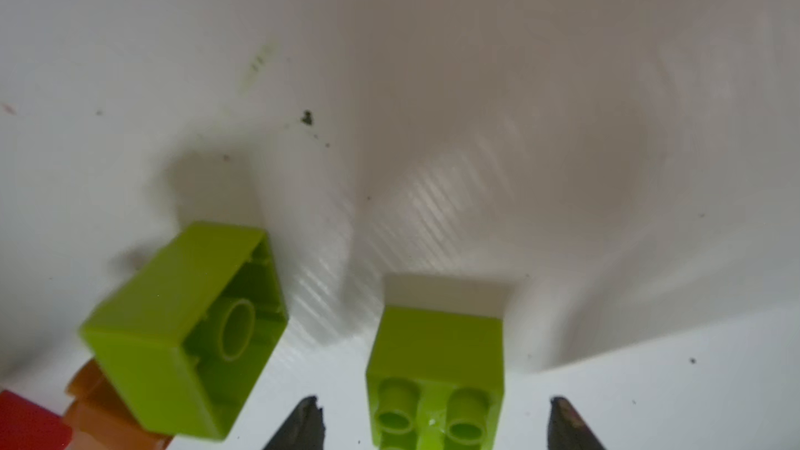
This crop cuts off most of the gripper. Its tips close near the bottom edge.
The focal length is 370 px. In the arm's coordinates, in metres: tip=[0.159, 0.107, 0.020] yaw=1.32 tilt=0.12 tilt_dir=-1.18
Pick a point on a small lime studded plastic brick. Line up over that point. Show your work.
Small lime studded plastic brick: at (435, 380)
Going straight down, the gripper lands at: (434, 426)
Gap right in the picture ≈ 0.001 m
Gap up in the picture ≈ 0.018 m
Picture right, in the arm's axes = (cos(yaw), sin(yaw)) = (cos(1.32), sin(1.32)) = (0.248, 0.969)
Picture up, in the arm's axes = (-sin(yaw), cos(yaw)) = (-0.969, 0.248)
Move = gap right × picture right + gap up × picture up = 0.001 × (0.248, 0.969) + 0.018 × (-0.969, 0.248) = (-0.017, 0.005) m
Target = tip + move = (0.159, 0.107) + (-0.017, 0.005) = (0.142, 0.112) m
Distance to move = √((-0.017)² + 0.005²) = 0.018 m
Already lined up (within 0.02 m)? 0.018 < 0.02, so yes
